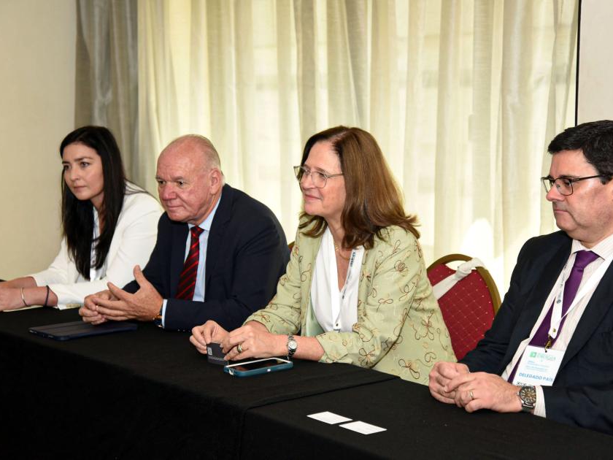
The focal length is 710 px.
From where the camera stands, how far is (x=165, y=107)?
5.03 meters

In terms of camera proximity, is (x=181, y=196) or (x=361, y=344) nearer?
(x=361, y=344)

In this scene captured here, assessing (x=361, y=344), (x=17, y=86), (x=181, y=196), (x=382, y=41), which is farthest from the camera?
(x=17, y=86)

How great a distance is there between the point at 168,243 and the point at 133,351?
96 cm

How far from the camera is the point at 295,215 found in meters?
4.41

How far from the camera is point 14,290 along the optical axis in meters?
2.82

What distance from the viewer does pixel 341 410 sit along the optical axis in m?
1.58

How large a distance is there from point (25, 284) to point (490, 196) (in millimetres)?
2262

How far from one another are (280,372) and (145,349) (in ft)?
1.59

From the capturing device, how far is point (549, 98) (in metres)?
3.30

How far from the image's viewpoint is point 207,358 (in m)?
2.05

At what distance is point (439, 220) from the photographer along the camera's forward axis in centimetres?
366

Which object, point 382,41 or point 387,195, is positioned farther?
point 382,41

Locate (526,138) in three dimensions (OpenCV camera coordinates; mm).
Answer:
(1041, -433, 3377)

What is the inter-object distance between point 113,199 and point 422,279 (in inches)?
65.4

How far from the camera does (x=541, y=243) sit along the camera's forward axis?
7.26 feet

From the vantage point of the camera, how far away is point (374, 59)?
387 centimetres

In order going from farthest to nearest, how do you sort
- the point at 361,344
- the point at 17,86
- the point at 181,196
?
the point at 17,86 → the point at 181,196 → the point at 361,344

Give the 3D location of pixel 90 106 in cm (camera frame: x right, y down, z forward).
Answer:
(-159, -91, 526)

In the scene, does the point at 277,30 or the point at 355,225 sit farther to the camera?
the point at 277,30

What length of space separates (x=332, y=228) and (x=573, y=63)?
1.56m

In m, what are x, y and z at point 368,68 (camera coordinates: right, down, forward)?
(0.35, -0.90, 3.96)

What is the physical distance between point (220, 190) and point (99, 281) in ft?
2.27
